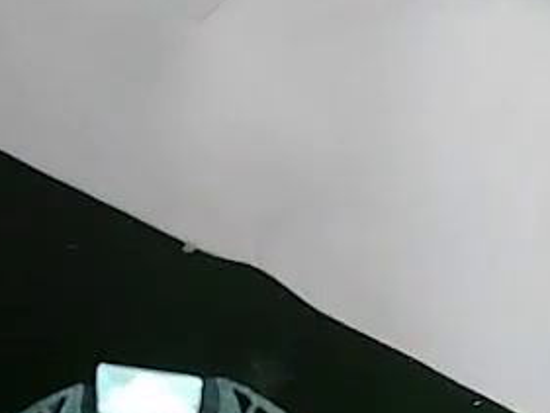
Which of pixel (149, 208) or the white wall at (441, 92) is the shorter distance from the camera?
The white wall at (441, 92).

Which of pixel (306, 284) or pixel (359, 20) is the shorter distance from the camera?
Pixel (359, 20).

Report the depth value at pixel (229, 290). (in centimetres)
About 52.3 centimeters.

